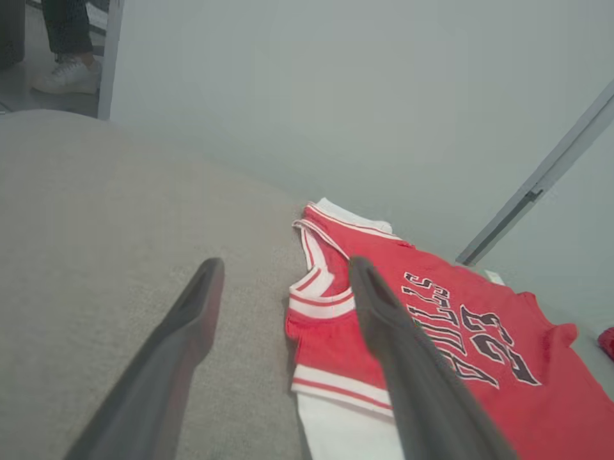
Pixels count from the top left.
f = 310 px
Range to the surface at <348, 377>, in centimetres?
21.8 centimetres

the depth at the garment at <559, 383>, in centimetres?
34.1 centimetres

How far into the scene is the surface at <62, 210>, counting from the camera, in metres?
0.247 metres

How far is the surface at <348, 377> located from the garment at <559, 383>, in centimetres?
28.5 centimetres

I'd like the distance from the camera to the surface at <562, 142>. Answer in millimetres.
722 millimetres

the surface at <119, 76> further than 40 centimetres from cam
yes

